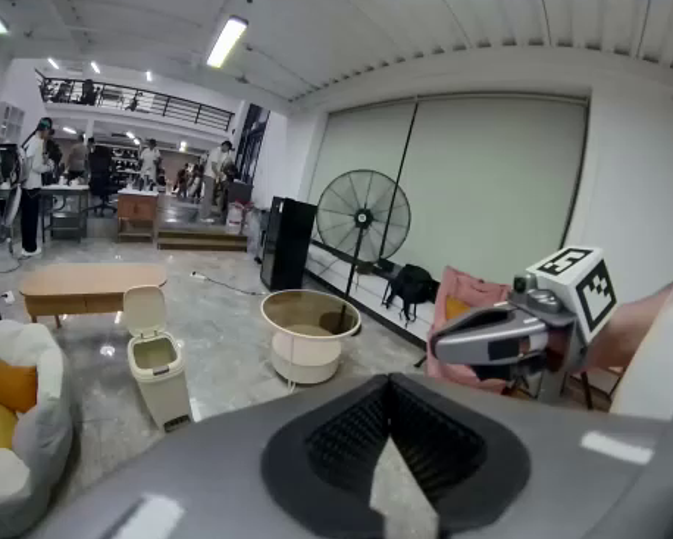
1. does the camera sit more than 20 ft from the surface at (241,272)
No.
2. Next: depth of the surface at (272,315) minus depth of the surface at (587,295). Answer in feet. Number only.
4.3
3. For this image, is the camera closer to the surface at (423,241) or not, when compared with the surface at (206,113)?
Yes.
